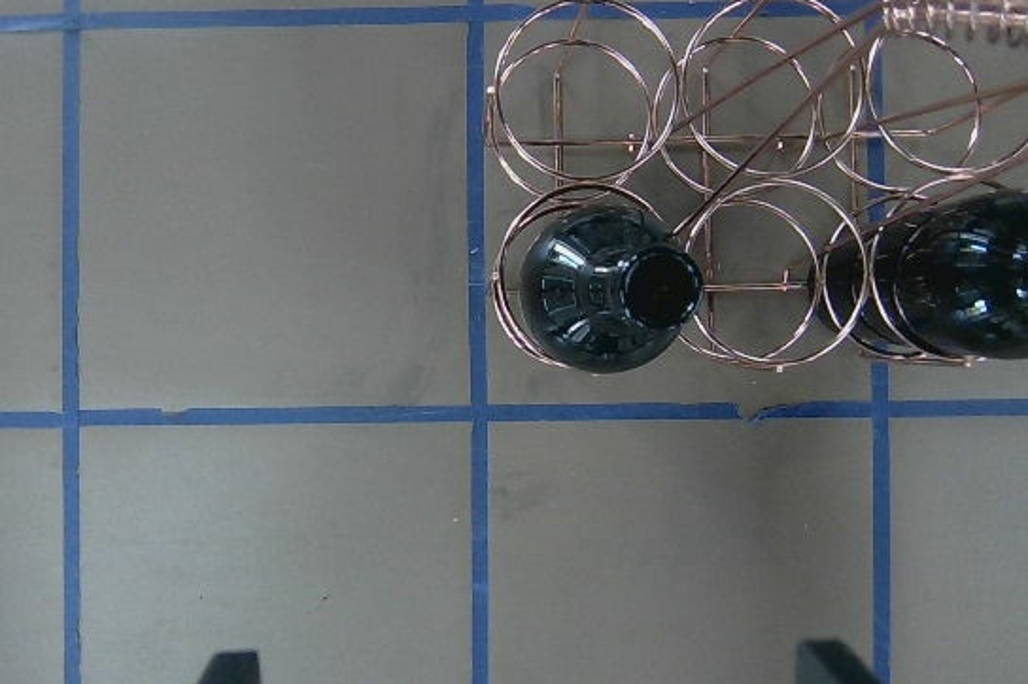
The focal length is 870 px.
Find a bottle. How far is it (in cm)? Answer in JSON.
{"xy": [964, 267], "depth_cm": 35.6}
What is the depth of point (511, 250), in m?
0.521
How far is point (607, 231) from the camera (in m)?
0.348
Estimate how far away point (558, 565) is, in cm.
52.0
